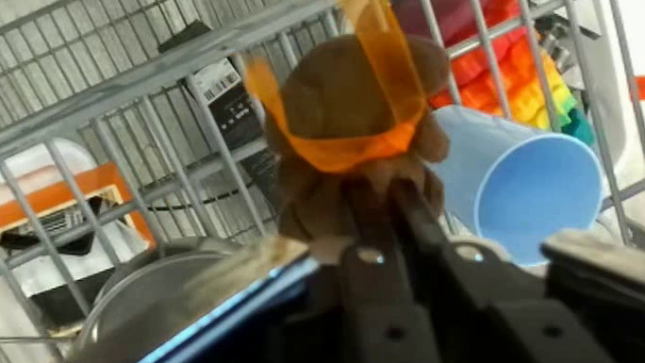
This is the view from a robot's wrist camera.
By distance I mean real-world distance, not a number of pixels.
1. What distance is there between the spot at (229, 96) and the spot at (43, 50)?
I'd say 35.5 centimetres.
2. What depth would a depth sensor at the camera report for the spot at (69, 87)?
I'd say 94.2 centimetres.
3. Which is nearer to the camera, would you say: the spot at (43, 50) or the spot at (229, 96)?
It's the spot at (229, 96).
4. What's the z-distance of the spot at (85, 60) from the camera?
It's about 93.6 centimetres away.
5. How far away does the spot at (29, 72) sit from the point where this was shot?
Around 92.4 centimetres.
